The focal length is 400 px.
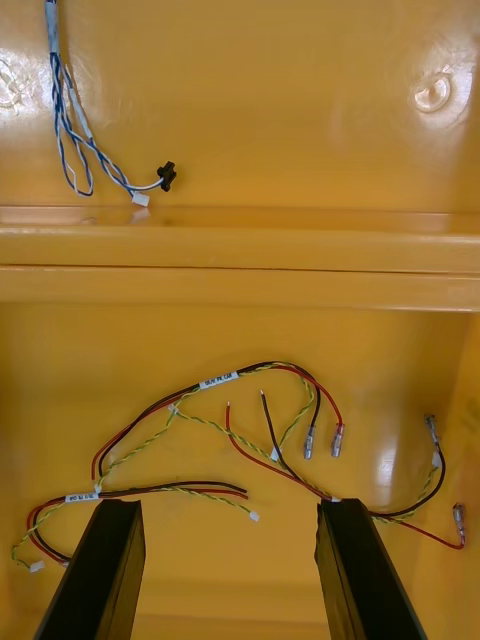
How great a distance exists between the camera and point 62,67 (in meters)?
0.183

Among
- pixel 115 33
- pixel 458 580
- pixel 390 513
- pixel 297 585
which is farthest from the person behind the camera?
pixel 297 585

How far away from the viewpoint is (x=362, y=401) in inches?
9.35

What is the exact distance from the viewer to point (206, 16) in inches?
6.99

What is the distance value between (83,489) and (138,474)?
0.134 feet

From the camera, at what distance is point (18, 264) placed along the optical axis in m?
0.153

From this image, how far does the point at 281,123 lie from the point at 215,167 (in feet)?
0.126

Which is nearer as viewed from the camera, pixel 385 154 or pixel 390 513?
pixel 385 154

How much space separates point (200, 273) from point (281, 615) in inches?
11.37

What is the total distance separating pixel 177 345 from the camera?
9.03 inches

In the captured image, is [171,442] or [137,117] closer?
[137,117]

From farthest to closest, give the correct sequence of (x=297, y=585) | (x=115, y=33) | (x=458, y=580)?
(x=297, y=585)
(x=458, y=580)
(x=115, y=33)

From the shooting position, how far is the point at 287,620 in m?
0.299

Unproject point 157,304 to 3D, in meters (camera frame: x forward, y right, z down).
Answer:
(0.157, -0.029, -0.006)

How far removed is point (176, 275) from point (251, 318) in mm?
79

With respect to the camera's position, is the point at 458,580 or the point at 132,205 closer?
the point at 132,205

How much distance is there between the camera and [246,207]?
206mm

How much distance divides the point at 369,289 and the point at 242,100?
0.112 m

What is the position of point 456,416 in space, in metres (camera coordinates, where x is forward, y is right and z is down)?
(0.232, 0.134, 0.058)

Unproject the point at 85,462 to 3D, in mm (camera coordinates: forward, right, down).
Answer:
(258, -96, 94)

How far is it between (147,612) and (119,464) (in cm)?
14.0

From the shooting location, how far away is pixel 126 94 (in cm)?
18.9

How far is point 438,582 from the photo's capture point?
25.2 cm
